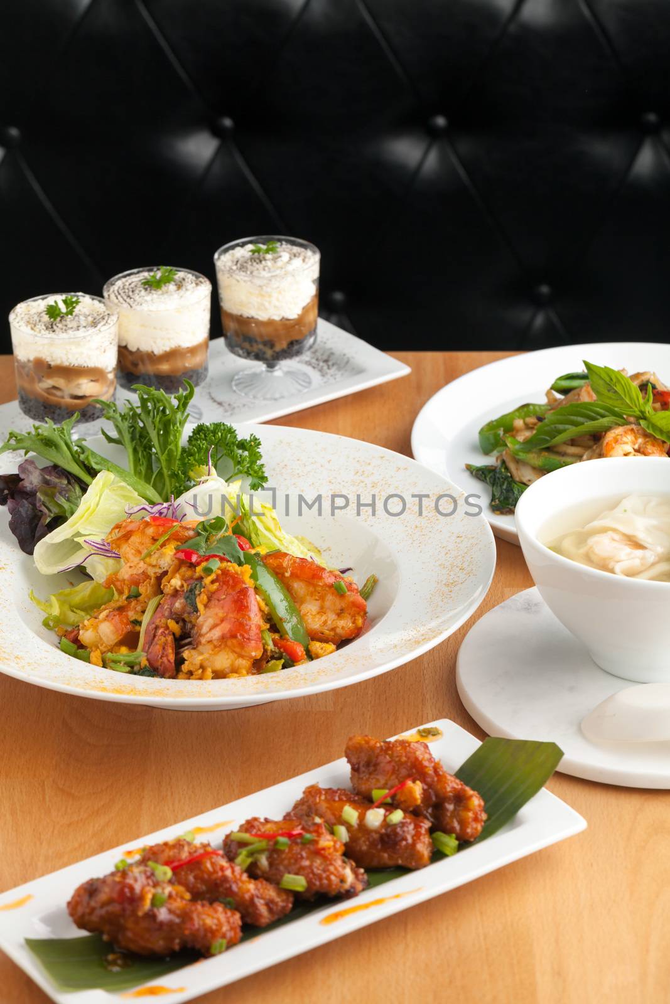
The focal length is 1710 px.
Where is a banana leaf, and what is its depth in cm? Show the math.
Position in the image: (479, 770)
Edges: (57, 987), (559, 758)
Span in the image = √((559 - 57)² + (987 - 758)²) = 552 px
True span ≈ 25.5 cm
Depth = focal length · true span / span in the image = 1710 · 25.5 / 552 = 79.0 cm
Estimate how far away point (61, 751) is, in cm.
88.5
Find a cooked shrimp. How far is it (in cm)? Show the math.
Position in the image: (226, 627)
Edges: (215, 676), (238, 566)
Span in the image = √((238 - 215)² + (676 - 566)²) = 112 px
True span ≈ 5.9 cm
Depth = focal length · true span / span in the image = 1710 · 5.9 / 112 = 90.1 cm
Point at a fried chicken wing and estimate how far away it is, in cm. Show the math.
Position in the image: (152, 915)
Edges: (71, 898), (240, 933)
Span in the image = √((240 - 71)² + (933 - 898)²) = 173 px
True span ≈ 7.2 cm
Depth = focal length · true span / span in the image = 1710 · 7.2 / 173 = 71.2 cm
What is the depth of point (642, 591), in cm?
82.8
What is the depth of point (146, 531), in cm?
96.6
